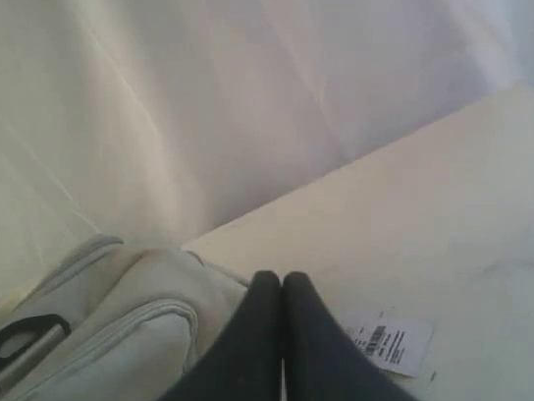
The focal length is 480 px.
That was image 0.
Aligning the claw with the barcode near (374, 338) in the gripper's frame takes 83 mm right and 192 mm down.
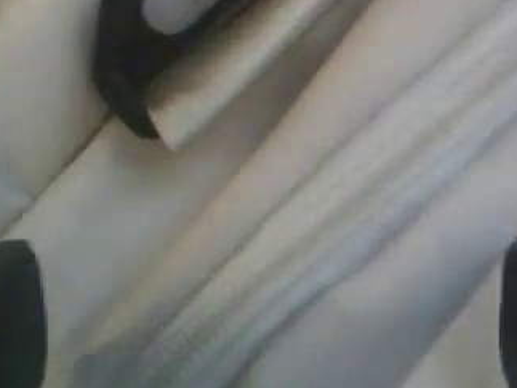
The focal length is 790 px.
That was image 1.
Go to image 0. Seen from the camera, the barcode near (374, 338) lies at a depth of 405 mm.
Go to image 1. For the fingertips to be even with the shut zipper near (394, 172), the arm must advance 5 mm.
